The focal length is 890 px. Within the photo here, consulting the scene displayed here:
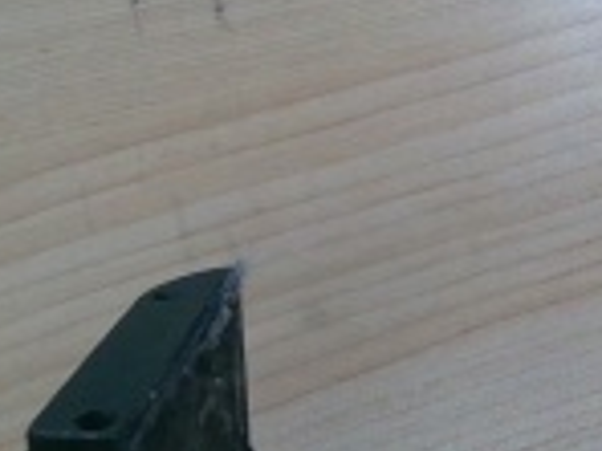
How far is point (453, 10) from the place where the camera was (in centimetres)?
22.9

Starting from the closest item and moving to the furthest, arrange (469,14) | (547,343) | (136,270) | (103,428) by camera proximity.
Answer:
(103,428) < (547,343) < (136,270) < (469,14)

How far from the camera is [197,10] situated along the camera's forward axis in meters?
0.240

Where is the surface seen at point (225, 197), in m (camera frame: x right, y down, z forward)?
(-0.016, -0.006, 0.196)

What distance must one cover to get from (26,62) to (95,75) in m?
0.019

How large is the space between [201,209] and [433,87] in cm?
6.3

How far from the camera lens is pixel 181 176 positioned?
20.2cm

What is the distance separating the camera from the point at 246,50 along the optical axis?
0.746 ft

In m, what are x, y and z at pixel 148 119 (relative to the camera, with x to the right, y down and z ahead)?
(-0.035, -0.024, 0.214)

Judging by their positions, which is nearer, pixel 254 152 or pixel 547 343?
pixel 547 343

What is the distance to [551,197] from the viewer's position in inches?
7.33

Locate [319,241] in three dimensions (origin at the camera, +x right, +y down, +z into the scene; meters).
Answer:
(0.004, 0.004, 0.186)

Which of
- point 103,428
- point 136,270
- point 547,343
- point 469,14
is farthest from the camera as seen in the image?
point 469,14

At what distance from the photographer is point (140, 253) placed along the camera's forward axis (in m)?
0.189

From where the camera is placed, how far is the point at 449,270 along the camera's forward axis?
17.7 centimetres

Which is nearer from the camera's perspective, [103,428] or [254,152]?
[103,428]

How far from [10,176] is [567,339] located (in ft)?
0.418

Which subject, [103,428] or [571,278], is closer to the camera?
[103,428]

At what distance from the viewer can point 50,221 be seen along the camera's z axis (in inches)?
7.77

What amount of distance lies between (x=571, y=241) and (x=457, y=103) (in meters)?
0.047

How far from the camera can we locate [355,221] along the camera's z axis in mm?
188

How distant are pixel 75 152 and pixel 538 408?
0.393ft

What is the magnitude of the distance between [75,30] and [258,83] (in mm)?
54
